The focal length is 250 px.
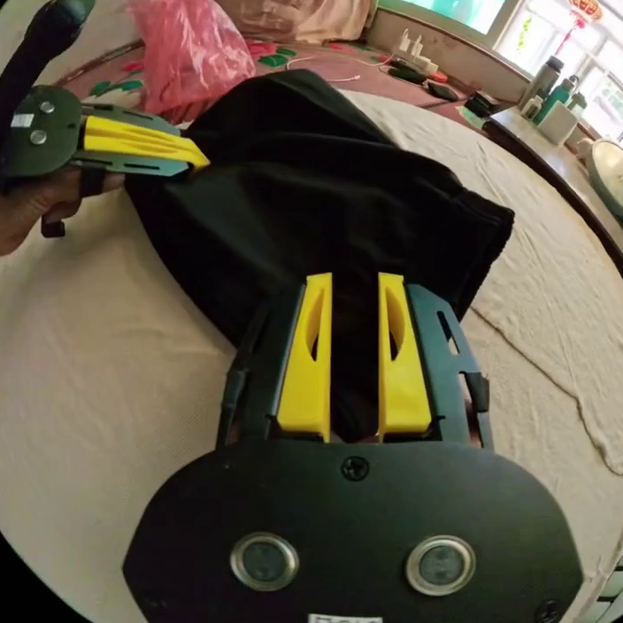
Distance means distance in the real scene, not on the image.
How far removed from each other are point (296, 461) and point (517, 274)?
31.7 cm

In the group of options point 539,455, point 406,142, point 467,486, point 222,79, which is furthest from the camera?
point 222,79

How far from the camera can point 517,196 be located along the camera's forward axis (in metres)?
0.295

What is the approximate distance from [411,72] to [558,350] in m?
1.052

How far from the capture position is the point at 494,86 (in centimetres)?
59.1

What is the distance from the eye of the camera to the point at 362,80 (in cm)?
55.4

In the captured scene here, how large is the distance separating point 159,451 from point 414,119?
55.8 centimetres

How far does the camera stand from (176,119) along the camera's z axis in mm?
273

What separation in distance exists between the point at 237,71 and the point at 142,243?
1.697 ft

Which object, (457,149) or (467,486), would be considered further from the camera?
(457,149)

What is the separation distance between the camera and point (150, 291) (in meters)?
0.177

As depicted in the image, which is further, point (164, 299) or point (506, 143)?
point (506, 143)

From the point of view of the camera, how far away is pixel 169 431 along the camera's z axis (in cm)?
14.7

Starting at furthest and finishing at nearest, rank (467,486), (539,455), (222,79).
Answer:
(222,79) > (539,455) > (467,486)

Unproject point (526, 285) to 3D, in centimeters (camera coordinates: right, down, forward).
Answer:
(26.2, -2.4, 22.7)

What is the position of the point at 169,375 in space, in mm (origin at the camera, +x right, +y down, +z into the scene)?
(-101, 47, 160)

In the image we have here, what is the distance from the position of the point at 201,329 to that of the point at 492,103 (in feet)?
3.779

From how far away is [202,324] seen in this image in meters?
0.174

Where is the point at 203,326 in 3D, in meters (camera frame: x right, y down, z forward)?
(-0.079, 0.012, 0.174)

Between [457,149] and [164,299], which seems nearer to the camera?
[164,299]

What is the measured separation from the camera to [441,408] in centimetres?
6.1

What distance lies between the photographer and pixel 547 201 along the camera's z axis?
0.316 metres

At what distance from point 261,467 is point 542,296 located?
1.148 ft
